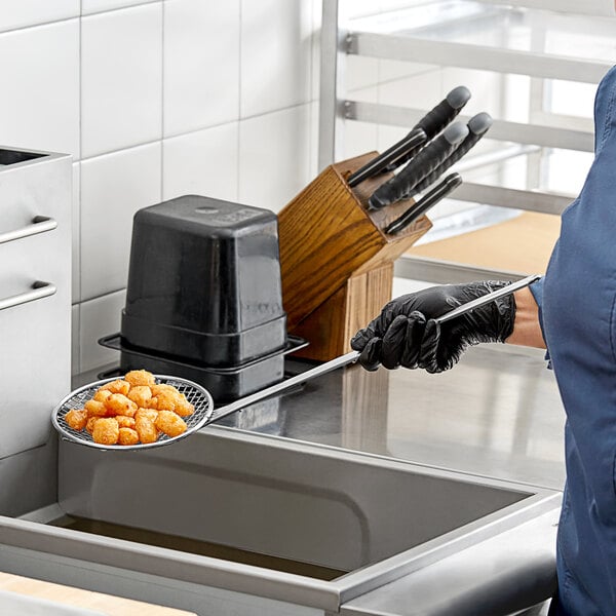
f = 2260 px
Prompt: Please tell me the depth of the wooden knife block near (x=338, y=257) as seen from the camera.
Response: 266 centimetres

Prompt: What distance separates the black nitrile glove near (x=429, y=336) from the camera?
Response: 231 centimetres

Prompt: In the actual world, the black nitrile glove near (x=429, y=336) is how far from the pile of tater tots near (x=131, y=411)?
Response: 32 centimetres

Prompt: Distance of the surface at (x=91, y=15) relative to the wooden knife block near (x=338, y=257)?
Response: 40 centimetres

